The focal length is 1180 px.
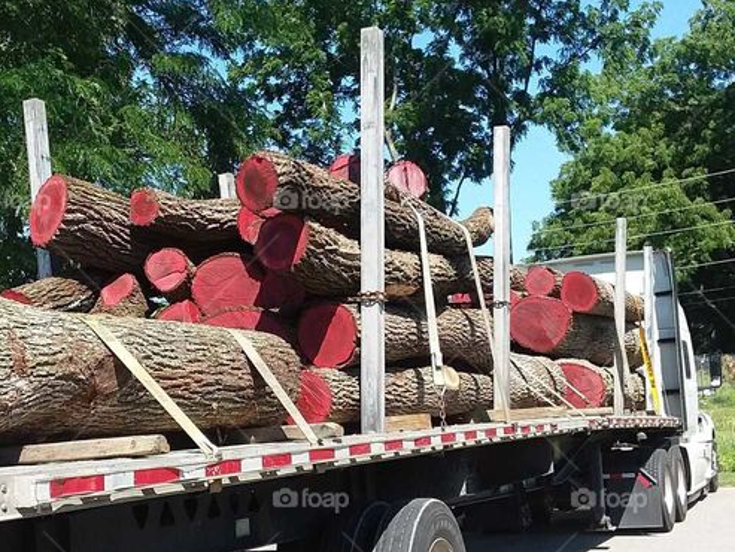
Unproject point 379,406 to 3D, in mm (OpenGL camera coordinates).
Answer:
(61, -696, -6282)

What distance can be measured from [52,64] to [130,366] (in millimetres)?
6762

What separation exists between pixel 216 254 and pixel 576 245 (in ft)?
139

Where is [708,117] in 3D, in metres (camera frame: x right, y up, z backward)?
(14.14, 6.59, -50.20)

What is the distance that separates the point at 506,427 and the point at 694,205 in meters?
41.1

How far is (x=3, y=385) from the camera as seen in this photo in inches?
157

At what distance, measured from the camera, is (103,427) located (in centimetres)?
469

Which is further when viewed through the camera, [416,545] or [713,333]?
[713,333]

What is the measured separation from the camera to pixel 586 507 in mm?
12789

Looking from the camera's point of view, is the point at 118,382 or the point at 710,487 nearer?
the point at 118,382

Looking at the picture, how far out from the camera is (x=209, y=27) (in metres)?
14.3

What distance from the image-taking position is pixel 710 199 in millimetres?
48974

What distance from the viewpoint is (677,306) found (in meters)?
14.5

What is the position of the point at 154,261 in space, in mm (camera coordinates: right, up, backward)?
(-1223, 81, -6680)

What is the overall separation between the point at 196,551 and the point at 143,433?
0.57 meters

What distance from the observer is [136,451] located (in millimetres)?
4450

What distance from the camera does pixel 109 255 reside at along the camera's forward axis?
21.8ft

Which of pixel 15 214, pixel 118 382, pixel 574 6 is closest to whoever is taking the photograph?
pixel 118 382

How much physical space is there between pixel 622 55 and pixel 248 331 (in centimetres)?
2875

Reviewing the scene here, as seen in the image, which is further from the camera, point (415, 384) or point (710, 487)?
point (710, 487)

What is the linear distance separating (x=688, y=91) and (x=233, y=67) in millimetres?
38828

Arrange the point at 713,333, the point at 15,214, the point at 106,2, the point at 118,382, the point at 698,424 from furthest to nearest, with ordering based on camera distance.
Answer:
the point at 713,333 → the point at 698,424 → the point at 106,2 → the point at 15,214 → the point at 118,382

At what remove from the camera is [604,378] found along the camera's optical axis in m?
12.3
